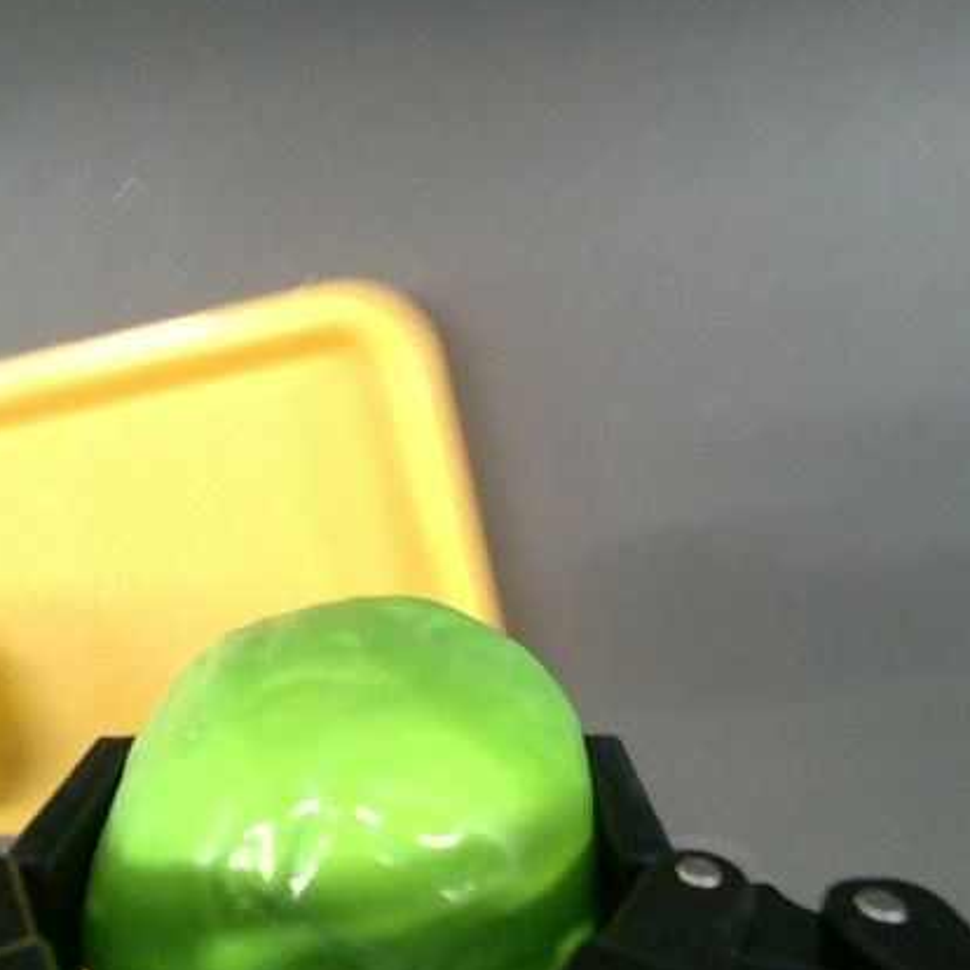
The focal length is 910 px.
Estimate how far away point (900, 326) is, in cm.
35.4
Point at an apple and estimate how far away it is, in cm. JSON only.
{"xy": [350, 797], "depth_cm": 10.7}
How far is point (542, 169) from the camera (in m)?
0.35
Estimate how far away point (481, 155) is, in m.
0.35
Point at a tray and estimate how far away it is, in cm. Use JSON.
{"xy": [139, 486], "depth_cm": 37.3}
